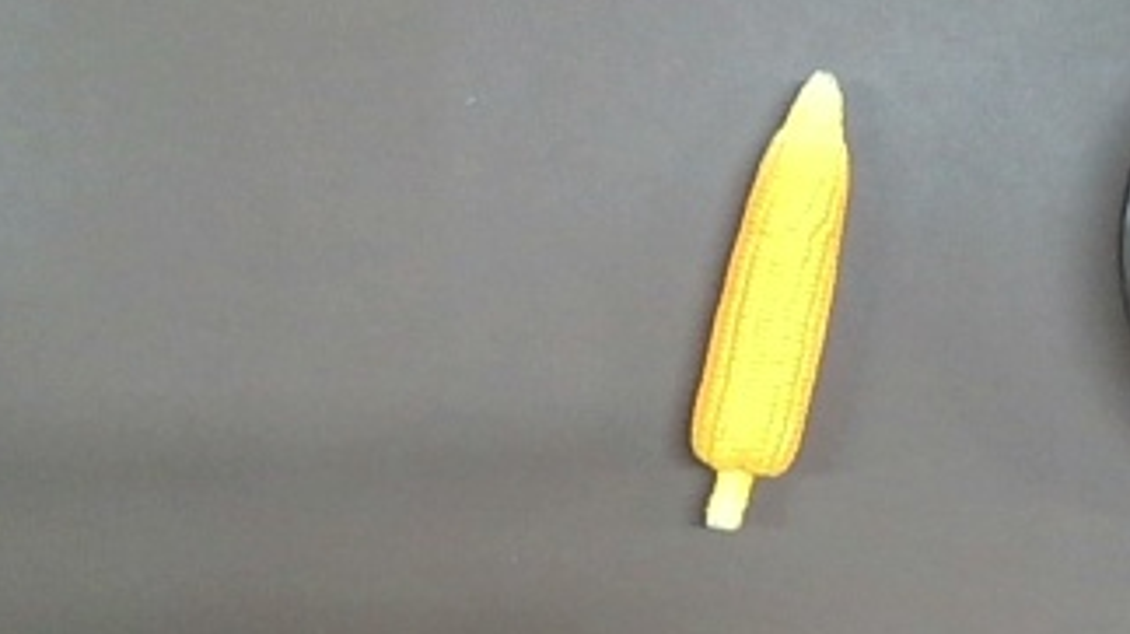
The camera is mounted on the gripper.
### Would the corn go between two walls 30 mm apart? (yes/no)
No.

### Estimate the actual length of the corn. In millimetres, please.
close to 209 mm

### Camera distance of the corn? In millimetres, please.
605 mm or so.

